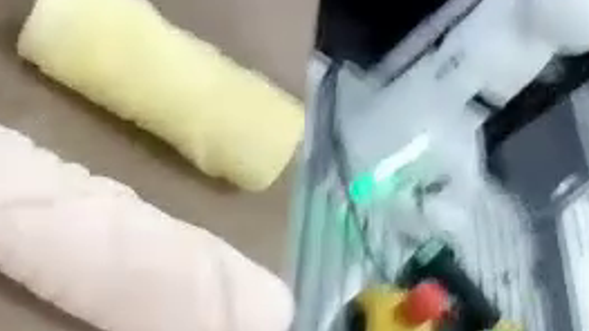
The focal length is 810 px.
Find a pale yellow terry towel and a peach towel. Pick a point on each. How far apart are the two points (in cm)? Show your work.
Pale yellow terry towel: pixel (90, 34), depth ≈ 53.0 cm
Peach towel: pixel (139, 273), depth ≈ 43.1 cm
Difference across the image ≈ 14.8 cm
Depth difference = 53.0 - 43.1 = 9.9 cm
Straight-line distance = √(difference across the image² + depth difference²) = √(14.8² + 9.9²) = 17.8 cm
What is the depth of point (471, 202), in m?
1.092
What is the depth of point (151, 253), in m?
0.436
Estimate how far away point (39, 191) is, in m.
0.419
